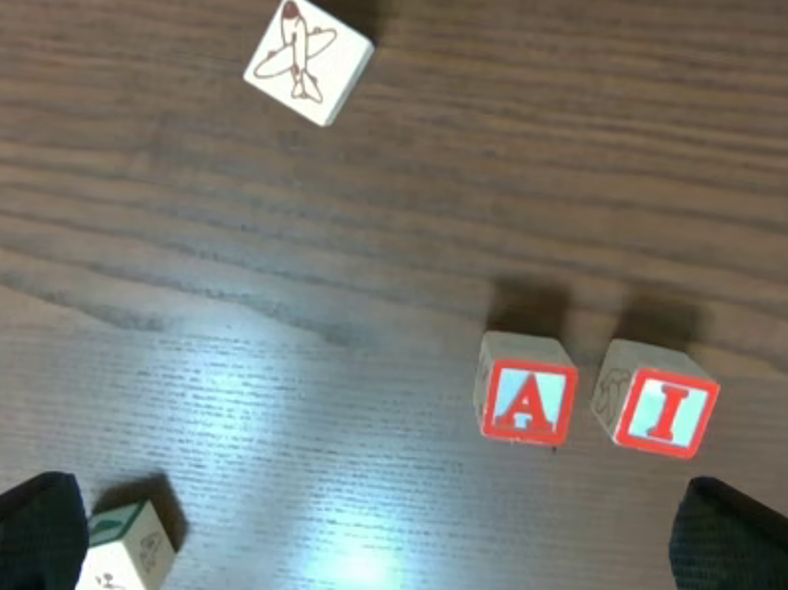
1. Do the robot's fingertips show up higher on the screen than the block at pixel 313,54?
No.
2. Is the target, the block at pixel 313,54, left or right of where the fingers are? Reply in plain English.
Hmm, left.
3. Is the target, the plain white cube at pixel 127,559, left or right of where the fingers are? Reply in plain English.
Hmm, left.
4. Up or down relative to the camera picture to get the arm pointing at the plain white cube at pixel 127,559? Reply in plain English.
Down, in the image.
